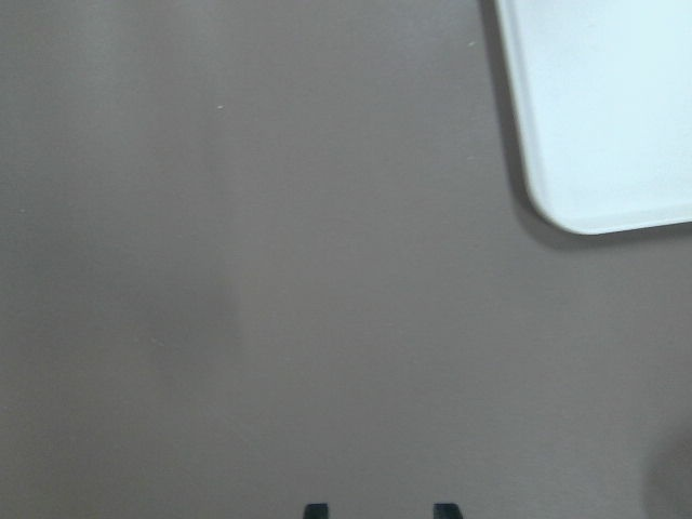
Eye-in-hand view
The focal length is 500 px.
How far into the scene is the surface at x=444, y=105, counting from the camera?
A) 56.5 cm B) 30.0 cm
B) 30.0 cm
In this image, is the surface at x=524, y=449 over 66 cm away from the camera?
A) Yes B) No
B) No
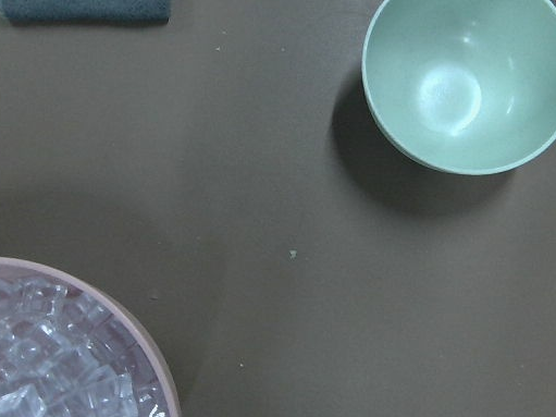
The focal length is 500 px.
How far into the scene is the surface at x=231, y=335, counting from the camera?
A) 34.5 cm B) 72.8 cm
A) 34.5 cm
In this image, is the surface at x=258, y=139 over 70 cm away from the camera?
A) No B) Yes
A) No
